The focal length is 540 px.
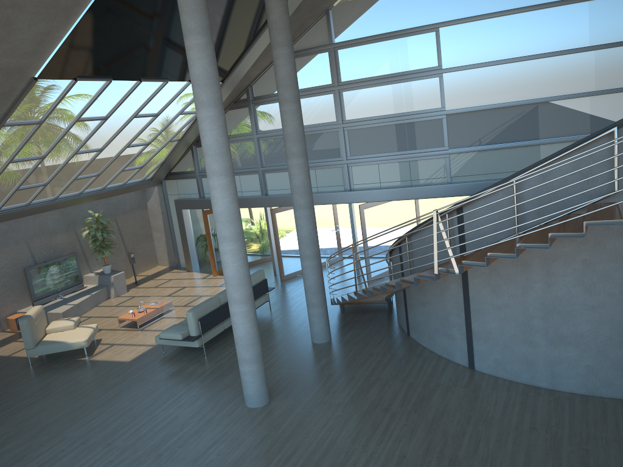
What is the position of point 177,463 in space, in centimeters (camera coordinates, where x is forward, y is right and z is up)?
(691, -172, -294)

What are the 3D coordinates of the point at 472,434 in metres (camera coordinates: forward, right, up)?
(6.69, 1.99, -2.49)

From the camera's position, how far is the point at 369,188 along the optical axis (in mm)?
13083

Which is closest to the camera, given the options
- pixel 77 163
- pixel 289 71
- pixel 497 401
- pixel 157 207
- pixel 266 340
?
pixel 497 401

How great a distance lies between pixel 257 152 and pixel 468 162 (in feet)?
18.0

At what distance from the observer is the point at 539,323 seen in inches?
289

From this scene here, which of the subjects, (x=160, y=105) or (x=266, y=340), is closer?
(x=266, y=340)

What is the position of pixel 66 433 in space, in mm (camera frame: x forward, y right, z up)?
(8012, -3645, -2968)

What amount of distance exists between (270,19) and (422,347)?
6.12 metres

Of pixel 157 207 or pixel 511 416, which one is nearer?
pixel 511 416

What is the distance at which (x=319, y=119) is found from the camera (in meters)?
13.3

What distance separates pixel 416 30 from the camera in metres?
11.8

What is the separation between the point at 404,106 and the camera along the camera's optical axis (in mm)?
12377

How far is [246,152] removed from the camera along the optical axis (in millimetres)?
14684

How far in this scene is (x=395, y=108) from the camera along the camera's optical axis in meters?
12.5

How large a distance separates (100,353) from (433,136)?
8580 mm

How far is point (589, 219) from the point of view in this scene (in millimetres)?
5671

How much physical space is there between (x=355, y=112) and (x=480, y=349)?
682 centimetres

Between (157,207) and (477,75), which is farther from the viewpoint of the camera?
(157,207)

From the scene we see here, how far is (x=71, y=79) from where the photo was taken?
895 cm

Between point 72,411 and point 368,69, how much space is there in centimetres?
926

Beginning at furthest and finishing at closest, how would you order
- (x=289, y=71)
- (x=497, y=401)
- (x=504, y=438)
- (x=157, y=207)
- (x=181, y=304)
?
(x=157, y=207) > (x=181, y=304) > (x=289, y=71) > (x=497, y=401) > (x=504, y=438)

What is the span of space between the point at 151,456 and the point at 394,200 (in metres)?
8.67
